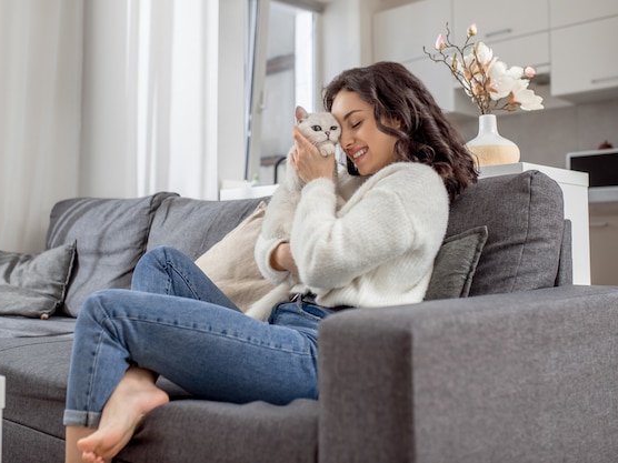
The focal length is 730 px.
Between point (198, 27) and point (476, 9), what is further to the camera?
point (476, 9)

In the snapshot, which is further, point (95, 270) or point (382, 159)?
point (95, 270)

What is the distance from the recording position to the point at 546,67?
4.36 m

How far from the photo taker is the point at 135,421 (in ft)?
4.01

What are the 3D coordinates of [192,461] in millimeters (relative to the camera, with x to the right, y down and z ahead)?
(-184, 364, 1160)

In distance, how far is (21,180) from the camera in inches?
125

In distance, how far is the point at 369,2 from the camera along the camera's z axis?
5.15m

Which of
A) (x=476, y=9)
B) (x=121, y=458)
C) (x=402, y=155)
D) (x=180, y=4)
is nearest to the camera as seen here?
(x=121, y=458)

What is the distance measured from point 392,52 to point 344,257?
4.05m

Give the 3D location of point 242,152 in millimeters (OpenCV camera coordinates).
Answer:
(-330, -393, 3658)

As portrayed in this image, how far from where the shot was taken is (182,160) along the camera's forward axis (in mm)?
3311

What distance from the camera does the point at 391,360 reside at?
0.94 m

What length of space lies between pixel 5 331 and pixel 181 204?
73cm

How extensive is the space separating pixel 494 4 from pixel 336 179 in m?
3.44

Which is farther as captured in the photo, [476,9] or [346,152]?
[476,9]

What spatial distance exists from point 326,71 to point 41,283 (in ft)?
9.89

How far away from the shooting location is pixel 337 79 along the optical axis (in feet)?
5.40

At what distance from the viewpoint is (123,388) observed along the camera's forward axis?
1234 mm

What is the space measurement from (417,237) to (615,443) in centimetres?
52

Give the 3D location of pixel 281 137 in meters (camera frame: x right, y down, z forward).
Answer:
(-0.18, -0.63, 4.93)

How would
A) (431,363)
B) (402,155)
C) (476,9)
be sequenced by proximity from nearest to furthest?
1. (431,363)
2. (402,155)
3. (476,9)

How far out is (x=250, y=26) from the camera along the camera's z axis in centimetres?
456

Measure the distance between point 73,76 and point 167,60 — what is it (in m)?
0.44
